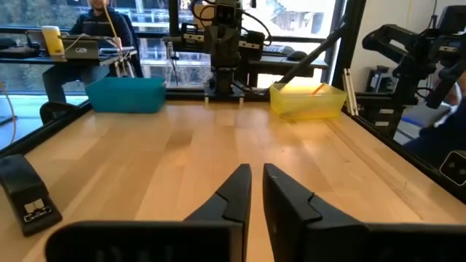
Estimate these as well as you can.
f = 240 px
tool tip to the black stapler: 30.6 cm
